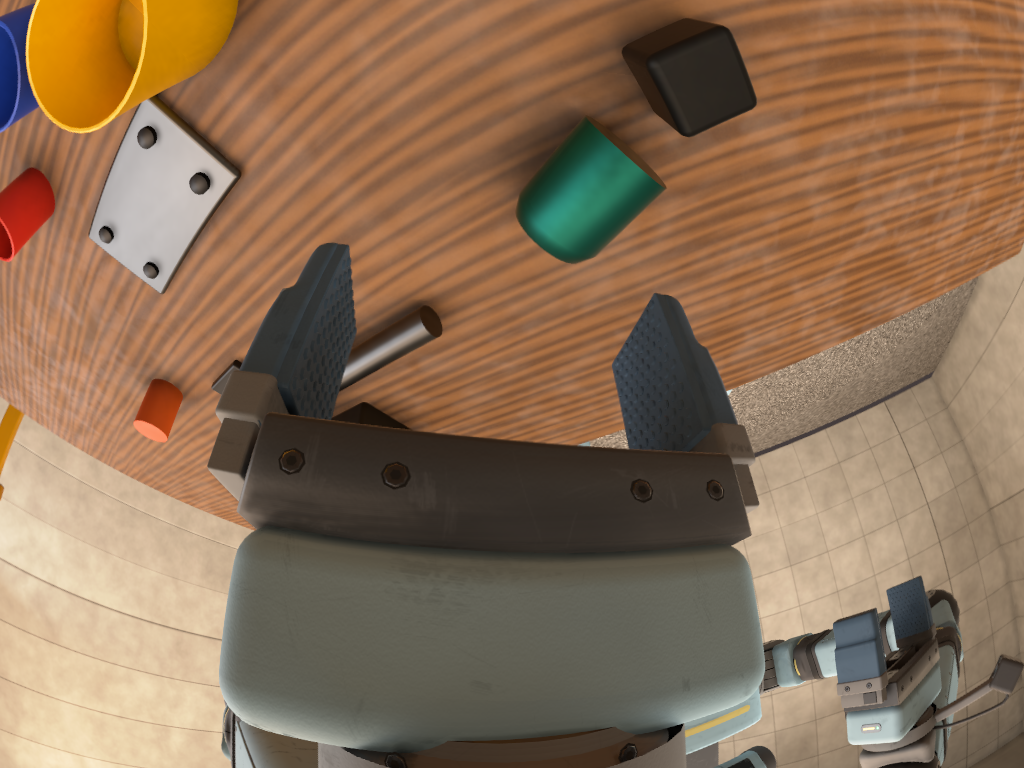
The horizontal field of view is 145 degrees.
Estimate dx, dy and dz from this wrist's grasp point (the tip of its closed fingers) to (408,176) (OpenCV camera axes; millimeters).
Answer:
(-60, -106, 95)

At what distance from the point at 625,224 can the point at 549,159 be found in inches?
2.16

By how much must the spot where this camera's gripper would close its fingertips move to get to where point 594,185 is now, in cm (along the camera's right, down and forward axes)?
(4.5, -7.4, 5.2)

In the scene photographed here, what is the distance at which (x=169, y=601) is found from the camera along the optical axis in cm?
132.8

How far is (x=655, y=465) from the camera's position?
0.073 meters

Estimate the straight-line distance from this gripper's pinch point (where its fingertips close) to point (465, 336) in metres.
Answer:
0.222

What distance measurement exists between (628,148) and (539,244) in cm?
8.1

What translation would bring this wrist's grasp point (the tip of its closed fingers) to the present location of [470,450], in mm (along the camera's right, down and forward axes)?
(-3, 35, -62)

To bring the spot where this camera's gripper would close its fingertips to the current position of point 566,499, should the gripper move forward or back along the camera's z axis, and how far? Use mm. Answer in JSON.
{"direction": "back", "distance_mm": 64}

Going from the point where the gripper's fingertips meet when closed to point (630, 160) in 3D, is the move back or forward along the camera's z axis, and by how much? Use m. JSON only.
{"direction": "forward", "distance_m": 0.039}

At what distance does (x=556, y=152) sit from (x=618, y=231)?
56mm

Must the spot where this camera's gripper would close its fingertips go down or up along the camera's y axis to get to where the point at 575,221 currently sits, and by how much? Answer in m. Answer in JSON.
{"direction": "up", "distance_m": 0.060}

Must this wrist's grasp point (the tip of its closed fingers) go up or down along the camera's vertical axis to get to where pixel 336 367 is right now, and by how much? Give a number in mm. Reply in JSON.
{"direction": "down", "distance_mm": 19}

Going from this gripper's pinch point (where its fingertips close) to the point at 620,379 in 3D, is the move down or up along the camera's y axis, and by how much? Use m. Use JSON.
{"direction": "down", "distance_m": 0.023}

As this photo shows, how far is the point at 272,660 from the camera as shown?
0.039 m

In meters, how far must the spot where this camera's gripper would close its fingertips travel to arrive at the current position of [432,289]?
0.188

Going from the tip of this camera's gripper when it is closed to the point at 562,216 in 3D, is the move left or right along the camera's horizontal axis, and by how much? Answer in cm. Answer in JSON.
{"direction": "right", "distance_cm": 3.1}

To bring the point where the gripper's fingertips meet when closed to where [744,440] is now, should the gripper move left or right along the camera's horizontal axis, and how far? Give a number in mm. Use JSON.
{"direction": "right", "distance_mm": 63}

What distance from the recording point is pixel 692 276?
0.989 feet

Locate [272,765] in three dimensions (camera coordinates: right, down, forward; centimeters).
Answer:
(-8.5, 13.6, 7.8)
